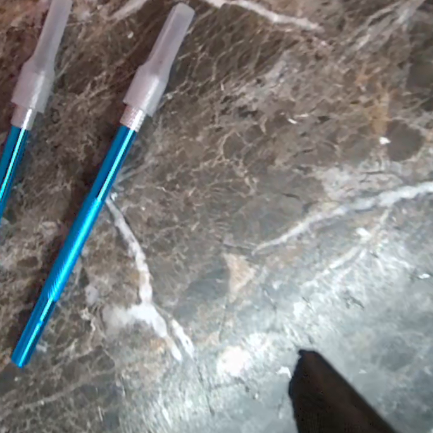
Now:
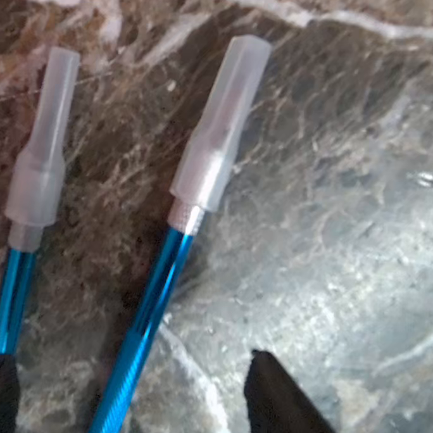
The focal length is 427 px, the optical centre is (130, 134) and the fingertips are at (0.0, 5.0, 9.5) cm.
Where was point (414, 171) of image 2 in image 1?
[286, 112]
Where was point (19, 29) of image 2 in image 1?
out of view
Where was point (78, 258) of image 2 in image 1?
[55, 146]
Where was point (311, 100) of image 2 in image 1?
[221, 56]
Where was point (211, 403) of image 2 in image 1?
[139, 262]
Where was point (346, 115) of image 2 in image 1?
[243, 69]
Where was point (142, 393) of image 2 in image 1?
[91, 250]
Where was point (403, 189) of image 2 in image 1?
[278, 123]
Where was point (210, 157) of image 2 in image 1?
[151, 79]
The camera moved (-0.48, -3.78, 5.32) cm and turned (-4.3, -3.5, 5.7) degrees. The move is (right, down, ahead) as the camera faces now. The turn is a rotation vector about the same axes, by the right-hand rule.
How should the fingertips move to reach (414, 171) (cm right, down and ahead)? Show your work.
In image 1: (286, 112)
Lens distortion: small
Corrected for the turn = (286, 112) rotated by (4.3, 3.5, -5.7) degrees = (313, 62)
Shift in y = 62 − 171 = -109 px
Pixels from centre = 62 − 134 = -72 px
Depth = (focal length × move down − pixels from centre × move ahead) ÷ shift = (427 × (-3.78) − (-72) × 5.32) ÷ (-109) = (-1614.06 − (-383.04)) ÷ (-109) = -1231.02 ÷ (-109) = 11.3 cm
Right of the camera = (x − centre x) × depth ÷ focal length = (414 − 130) × 11.3 ÷ 427 = 7.5 cm
Down from the camera = (y − centre y) × depth ÷ focal length = (171 − 134) × 11.3 ÷ 427 = 1.0 cm
From the fingertips = (right, down, depth) − fingertips = (7.5, 1.0, 11.3) − (0.0, 5.0, 9.5) = (7.5, -4.0, 1.8) cm
If I closed now, would that point be between the fingertips? no
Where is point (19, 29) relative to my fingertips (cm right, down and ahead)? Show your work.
In image 1: out of view, so can't triangulate
Estimated depth ≈ 11.0 cm
Right of the camera ≈ -2.8 cm
Down from the camera ≈ -2.5 cm
From the fingertips = (right, down, depth) − fingertips = (-2.8, -2.5, 11.0) − (0.0, 5.0, 9.5) = (-2.8, -7.5, 1.5) cm
If I closed now, would that point be between the fingertips? no
